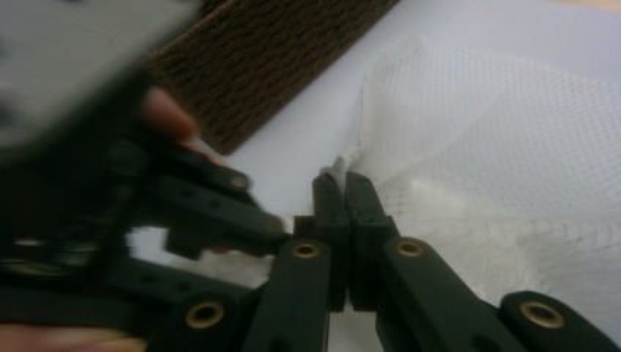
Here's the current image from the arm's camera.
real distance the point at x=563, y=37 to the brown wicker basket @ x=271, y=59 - 273 millimetres
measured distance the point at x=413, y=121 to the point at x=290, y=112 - 124 millimetres
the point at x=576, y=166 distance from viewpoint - 229 millimetres
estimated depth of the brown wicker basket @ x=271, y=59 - 295 millimetres
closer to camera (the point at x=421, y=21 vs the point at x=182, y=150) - The point at x=182, y=150
